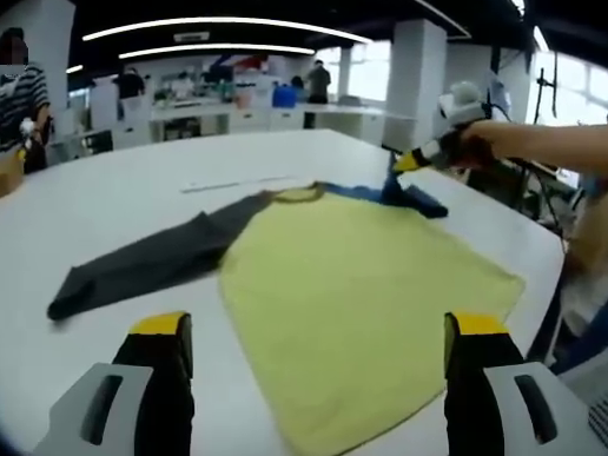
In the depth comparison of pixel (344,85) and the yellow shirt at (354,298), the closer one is the yellow shirt at (354,298).
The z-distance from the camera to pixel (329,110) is 2735 mm.
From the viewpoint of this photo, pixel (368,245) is 353 mm away.
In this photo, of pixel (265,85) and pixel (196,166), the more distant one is pixel (265,85).
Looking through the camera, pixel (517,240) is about 369 mm away.
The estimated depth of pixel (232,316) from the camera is 235 mm.
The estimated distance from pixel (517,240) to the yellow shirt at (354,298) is 392 mm.
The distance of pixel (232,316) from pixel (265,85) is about 2606 mm.
